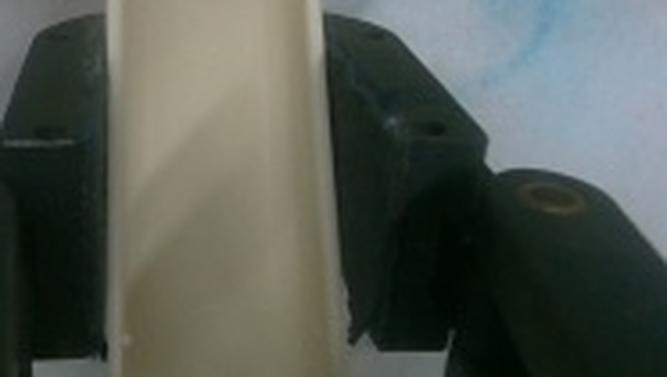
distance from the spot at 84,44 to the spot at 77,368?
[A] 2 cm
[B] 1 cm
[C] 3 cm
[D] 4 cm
[D]
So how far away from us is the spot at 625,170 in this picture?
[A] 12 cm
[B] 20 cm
[A]
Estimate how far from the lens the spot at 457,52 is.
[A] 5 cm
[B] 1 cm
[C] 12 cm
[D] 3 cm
[C]
